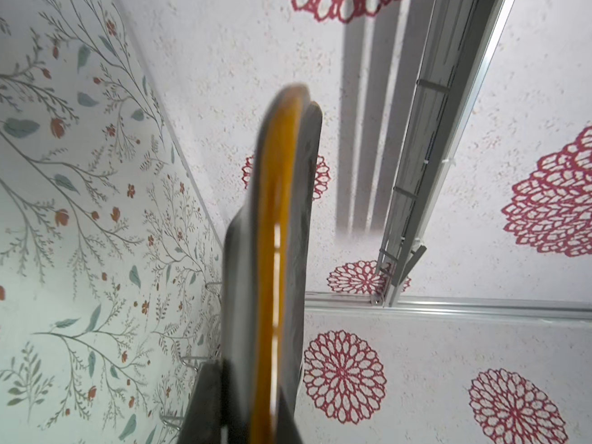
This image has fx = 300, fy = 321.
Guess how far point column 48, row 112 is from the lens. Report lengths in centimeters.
22.0
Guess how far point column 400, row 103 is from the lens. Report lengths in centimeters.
48.1
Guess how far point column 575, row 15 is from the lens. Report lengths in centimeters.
39.9
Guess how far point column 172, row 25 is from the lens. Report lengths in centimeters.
37.6
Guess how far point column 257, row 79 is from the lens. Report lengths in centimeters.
44.4
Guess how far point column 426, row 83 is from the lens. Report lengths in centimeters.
33.8
